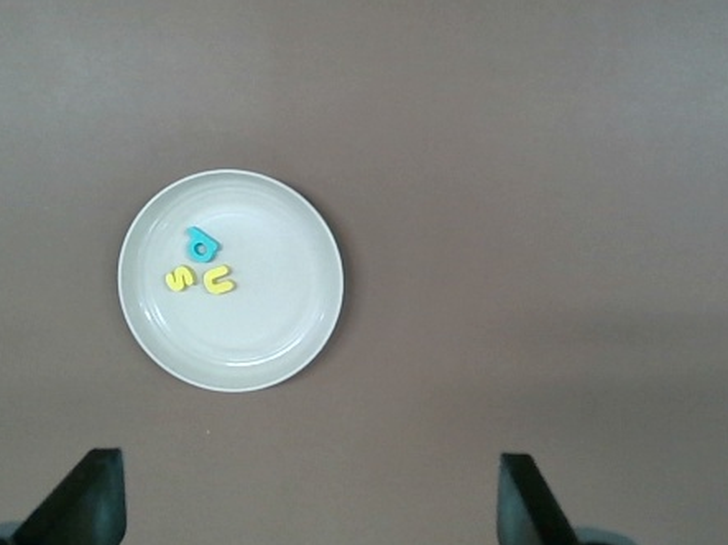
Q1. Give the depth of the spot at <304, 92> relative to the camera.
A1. Roughly 22 inches from the viewpoint.

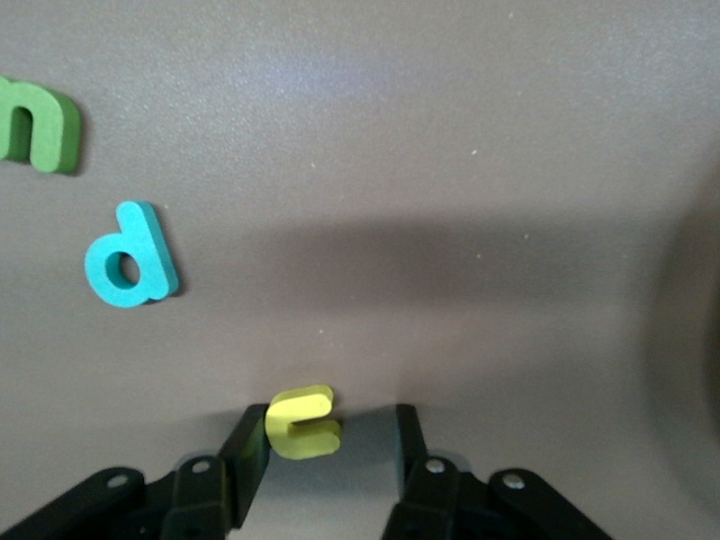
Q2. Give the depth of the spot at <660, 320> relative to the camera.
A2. Roughly 6 inches from the viewpoint.

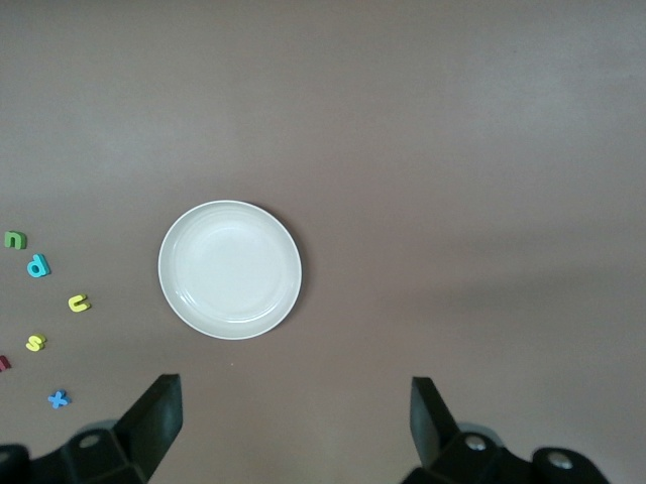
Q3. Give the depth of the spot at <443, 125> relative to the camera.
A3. Roughly 20 inches from the viewpoint.

